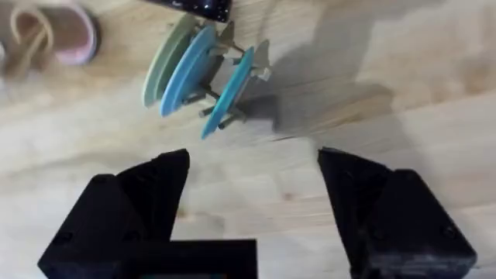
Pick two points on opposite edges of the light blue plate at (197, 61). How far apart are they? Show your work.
Physical size ≈ 10.5 cm
Edges: (162, 115), (215, 31)
Size in the image = sqrt((215 - 162)^2 + (115 - 31)^2) = 99 px
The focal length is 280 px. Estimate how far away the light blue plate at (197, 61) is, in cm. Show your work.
Depth = focal length * physical size / size in the image = 280 * 10.5 / 99 = 29.7 cm
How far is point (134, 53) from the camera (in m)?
0.393
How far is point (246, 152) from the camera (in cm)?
39.7
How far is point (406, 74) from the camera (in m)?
0.331
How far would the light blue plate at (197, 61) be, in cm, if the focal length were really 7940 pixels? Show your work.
Depth = focal length * physical size / size in the image = 7940 * 10.5 / 99 = 842.1 cm
